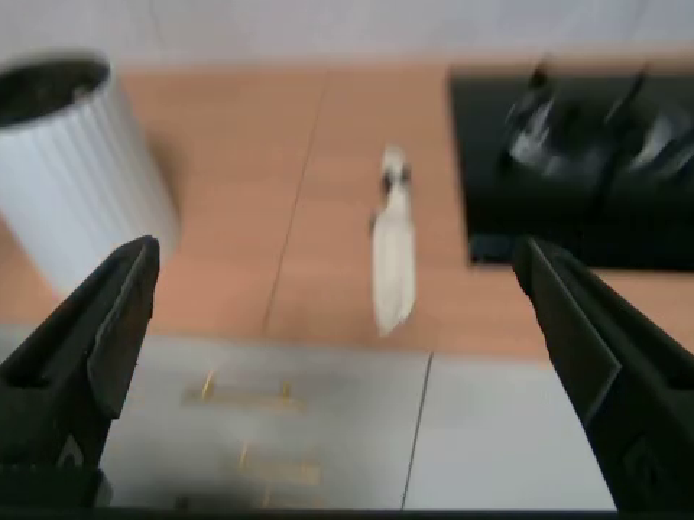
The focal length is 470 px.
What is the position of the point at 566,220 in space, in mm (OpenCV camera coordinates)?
(226, -41, 508)

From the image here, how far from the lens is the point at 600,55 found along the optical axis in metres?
0.777

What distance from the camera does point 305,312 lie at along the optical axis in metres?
0.443

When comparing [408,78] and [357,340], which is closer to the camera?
[357,340]

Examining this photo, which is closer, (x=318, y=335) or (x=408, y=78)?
(x=318, y=335)

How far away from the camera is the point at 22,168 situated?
34.4 cm

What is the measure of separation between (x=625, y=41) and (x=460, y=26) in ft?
0.858

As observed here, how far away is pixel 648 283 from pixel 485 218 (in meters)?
0.157

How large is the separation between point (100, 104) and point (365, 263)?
28.3 cm

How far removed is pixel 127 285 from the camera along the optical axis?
0.104 meters

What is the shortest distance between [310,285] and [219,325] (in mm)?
97

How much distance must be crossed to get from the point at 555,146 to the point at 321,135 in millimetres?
294

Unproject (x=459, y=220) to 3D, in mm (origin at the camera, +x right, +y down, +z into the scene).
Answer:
(118, -42, 516)

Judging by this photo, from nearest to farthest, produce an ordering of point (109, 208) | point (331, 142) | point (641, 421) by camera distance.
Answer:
point (641, 421) → point (109, 208) → point (331, 142)

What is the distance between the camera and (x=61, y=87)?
1.356 ft

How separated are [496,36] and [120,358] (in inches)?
33.53

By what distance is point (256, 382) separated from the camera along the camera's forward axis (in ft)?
1.673

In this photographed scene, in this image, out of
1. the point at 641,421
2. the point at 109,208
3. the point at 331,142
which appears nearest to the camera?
the point at 641,421

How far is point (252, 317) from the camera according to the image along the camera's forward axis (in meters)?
0.442

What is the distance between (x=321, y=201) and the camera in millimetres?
548

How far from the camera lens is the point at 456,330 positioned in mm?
428

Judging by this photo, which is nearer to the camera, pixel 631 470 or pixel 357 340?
pixel 631 470

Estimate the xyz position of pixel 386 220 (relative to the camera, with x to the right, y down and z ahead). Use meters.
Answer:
(0.040, -0.042, 0.503)
